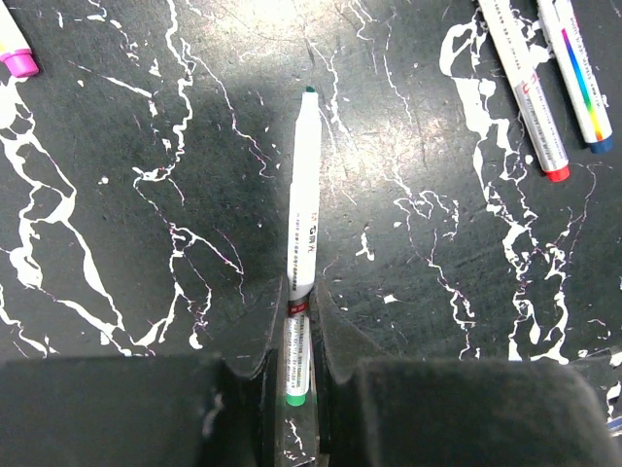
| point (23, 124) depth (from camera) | 6.0 inches. |
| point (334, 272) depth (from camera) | 7.7 inches. |
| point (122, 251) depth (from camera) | 7.0 inches. |
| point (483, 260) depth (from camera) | 8.1 inches. |
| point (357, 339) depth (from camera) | 3.4 inches. |
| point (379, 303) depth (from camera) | 8.1 inches. |
